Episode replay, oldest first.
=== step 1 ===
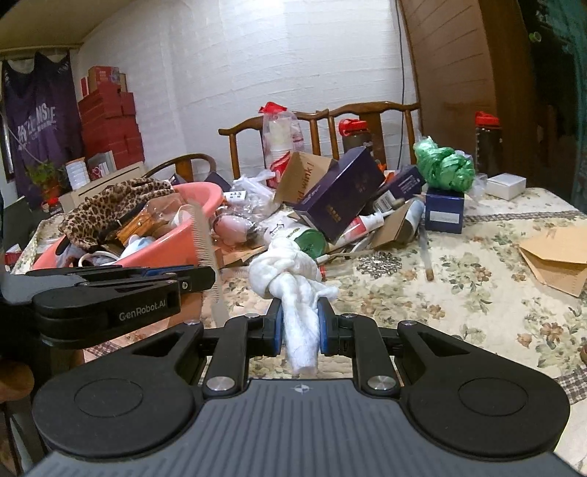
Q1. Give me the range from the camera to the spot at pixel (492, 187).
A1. Around 18.0 inches

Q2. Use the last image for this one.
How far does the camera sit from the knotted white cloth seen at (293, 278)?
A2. Around 5.4 inches

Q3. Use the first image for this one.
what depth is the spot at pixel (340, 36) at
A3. Around 46.8 inches

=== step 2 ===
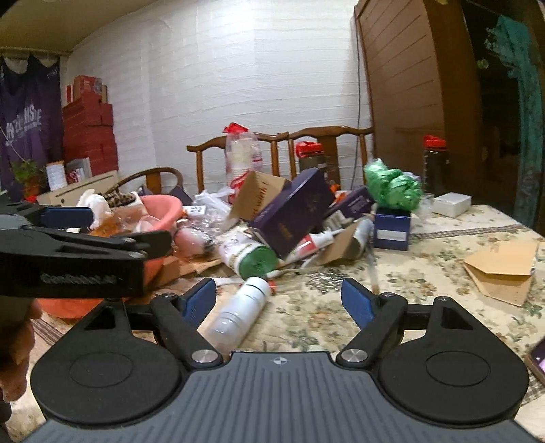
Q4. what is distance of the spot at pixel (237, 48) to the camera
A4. Around 49.9 inches

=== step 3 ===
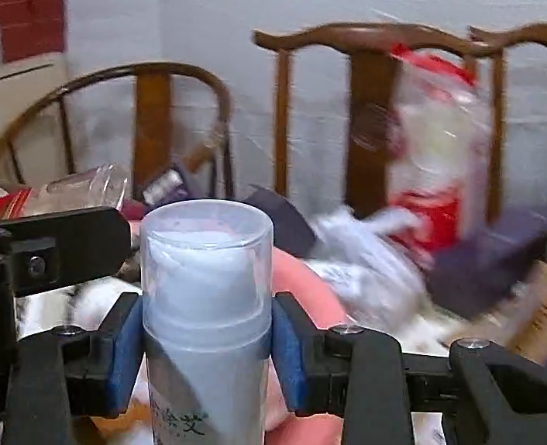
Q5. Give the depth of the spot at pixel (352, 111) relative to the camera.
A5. Around 44.3 inches

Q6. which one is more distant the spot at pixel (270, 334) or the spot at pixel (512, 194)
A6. The spot at pixel (512, 194)

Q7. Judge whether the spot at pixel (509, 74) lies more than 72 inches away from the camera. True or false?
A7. False

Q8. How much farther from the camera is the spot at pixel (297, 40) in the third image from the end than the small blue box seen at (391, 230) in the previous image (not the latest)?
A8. 33.1 inches

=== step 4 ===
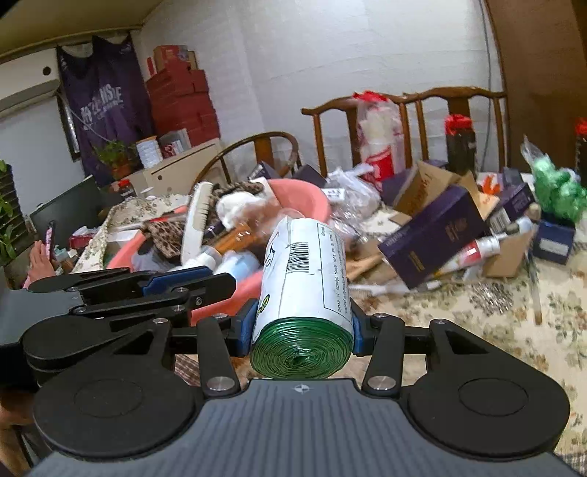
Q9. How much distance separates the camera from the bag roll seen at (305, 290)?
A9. Around 4.1 inches

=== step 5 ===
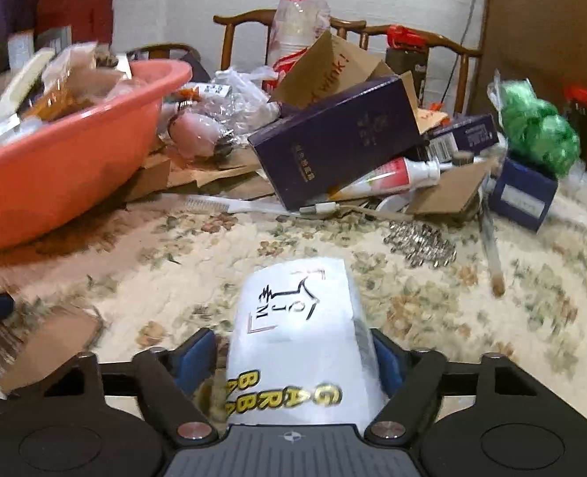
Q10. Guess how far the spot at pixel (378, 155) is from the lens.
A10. Around 9.9 inches

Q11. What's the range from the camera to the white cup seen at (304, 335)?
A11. Around 4.0 inches

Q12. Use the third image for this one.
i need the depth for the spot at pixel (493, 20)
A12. Around 50.9 inches

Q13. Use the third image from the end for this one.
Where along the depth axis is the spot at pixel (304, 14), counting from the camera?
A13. Around 56.2 inches

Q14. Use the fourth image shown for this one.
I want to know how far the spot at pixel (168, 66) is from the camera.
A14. Around 50.1 inches

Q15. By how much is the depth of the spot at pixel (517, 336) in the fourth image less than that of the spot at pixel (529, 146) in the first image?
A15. 15.6 inches

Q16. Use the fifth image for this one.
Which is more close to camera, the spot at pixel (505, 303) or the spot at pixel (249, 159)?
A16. The spot at pixel (505, 303)

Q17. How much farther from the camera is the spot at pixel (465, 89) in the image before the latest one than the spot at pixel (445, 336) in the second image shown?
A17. 34.0 inches

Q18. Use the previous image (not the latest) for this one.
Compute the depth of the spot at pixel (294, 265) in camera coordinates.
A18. Around 4.7 inches

